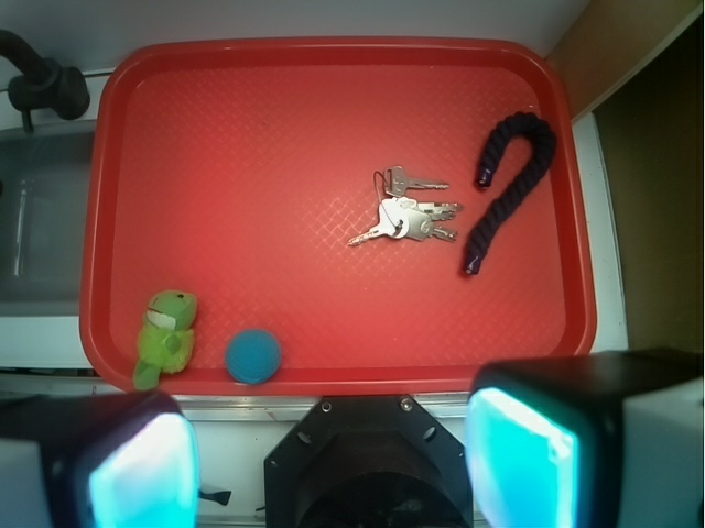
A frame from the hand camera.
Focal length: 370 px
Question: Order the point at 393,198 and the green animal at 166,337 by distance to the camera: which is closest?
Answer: green animal at 166,337

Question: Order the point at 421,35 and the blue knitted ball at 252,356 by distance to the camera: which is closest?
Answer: blue knitted ball at 252,356

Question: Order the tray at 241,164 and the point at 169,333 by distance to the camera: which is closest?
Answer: point at 169,333

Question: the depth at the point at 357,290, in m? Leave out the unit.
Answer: 0.306

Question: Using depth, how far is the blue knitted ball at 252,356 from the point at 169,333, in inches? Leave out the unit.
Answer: 2.5

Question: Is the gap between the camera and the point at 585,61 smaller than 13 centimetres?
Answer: no

